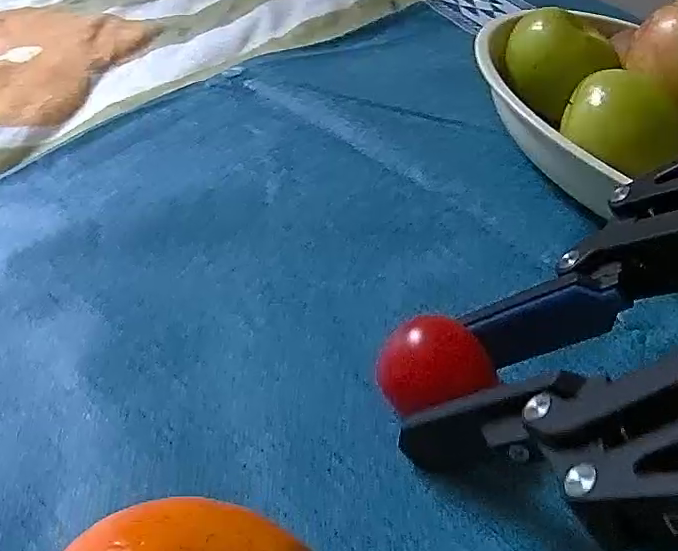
**Question:** Depth order question: does the spot at (353, 400) come after the spot at (10, 474) going away from the camera? Write 1 for yes and 0 for no.
**Answer:** 1

**Question:** Of the spot at (408, 488) and the spot at (665, 85), which has the smaller depth?
**Answer:** The spot at (408, 488).

**Question:** i need the depth for the spot at (337, 406)
No need to be exact.
**Answer:** 8 in.

**Question:** Judging from the image, how far is the spot at (665, 85) from the spot at (343, 501)? No need to be exact.
**Answer:** 9 in.

**Question:** Range to the spot at (404, 403)? No need to be exact.
**Answer:** 8 in.

**Question:** Guess how far the spot at (343, 501) is from the lens. No need to be exact.
**Answer:** 7 in.

**Question:** How far does the spot at (404, 403) sit from the spot at (10, 474)? No need to be exact.
**Answer:** 4 in.

